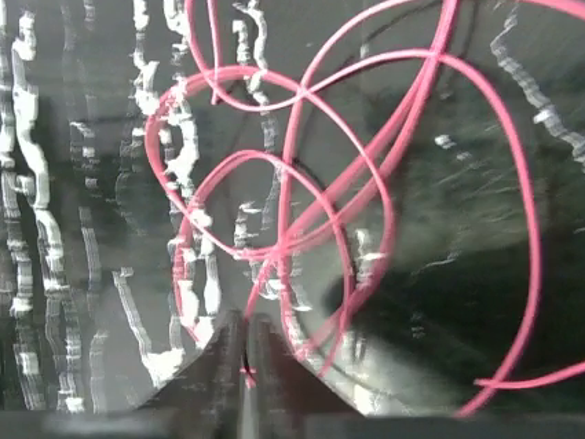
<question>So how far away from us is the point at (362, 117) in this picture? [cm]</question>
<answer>The point at (362, 117) lies at roughly 14cm from the camera.</answer>
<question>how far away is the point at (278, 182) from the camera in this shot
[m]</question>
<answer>In camera coordinates, the point at (278, 182) has a depth of 0.16m.</answer>
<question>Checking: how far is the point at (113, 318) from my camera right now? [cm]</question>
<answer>From the lens, the point at (113, 318) is about 24cm away.</answer>
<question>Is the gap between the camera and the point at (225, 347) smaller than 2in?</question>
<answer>Nope.</answer>
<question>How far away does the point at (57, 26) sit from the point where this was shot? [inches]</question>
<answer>Relative to the camera, the point at (57, 26) sits at a depth of 10in.</answer>
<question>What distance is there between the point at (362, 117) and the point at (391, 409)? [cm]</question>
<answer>The actual distance between the point at (362, 117) and the point at (391, 409) is close to 8cm.</answer>
